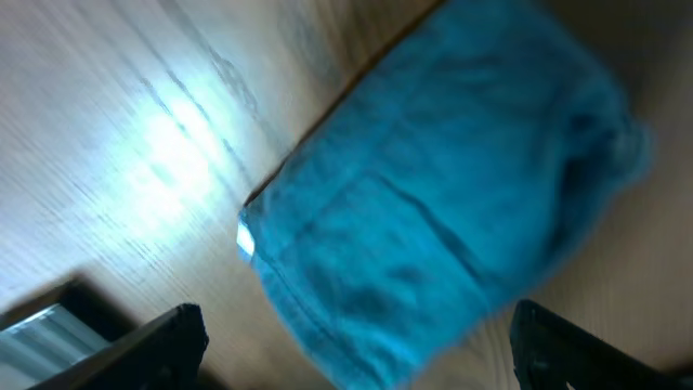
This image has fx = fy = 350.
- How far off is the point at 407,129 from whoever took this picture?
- 18.2 centimeters.
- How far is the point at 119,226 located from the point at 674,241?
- 37.8 centimeters.
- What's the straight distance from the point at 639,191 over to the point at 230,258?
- 27.2 centimeters.
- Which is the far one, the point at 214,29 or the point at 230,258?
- The point at 230,258.
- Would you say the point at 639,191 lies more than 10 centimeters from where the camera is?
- Yes.
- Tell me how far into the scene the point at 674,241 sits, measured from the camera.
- 25.8 centimeters.
